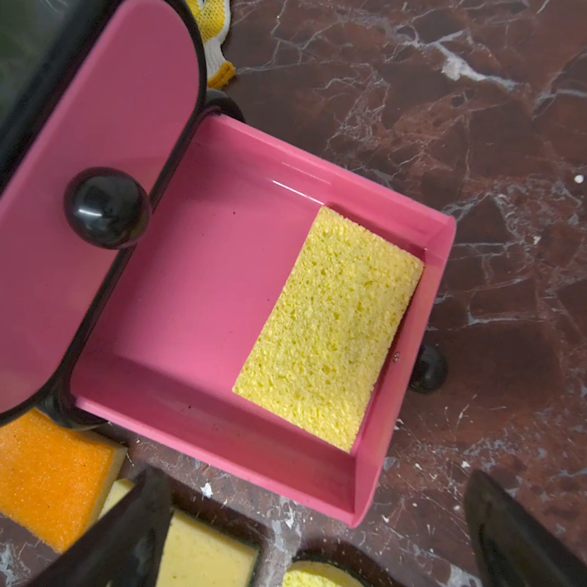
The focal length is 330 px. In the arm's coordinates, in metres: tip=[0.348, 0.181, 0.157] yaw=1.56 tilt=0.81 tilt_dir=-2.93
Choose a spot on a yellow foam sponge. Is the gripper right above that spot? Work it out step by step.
Yellow foam sponge: pixel (309, 373)
Where the gripper would land: (356, 448)
Error right in the picture ≈ -0.024 m
Error up in the picture ≈ 0.040 m
Picture right, in the arm's axes = (cos(yaw), sin(yaw)) = (cos(1.56), sin(1.56)) = (0.011, 1.000)
Picture up, in the arm's axes = (-sin(yaw), cos(yaw)) = (-1.000, 0.011)
Move = error right × picture right + error up × picture up = -0.024 × (0.011, 1.000) + 0.040 × (-1.000, 0.011) = (-0.040, -0.024) m
Goal = tip + move = (0.348, 0.181) + (-0.040, -0.024) = (0.308, 0.157) m
Length of the move = √((-0.040)² + (-0.024)²) = 0.047 m
Lined up (within 0.02 m)? 0.047 ≥ 0.02, so no
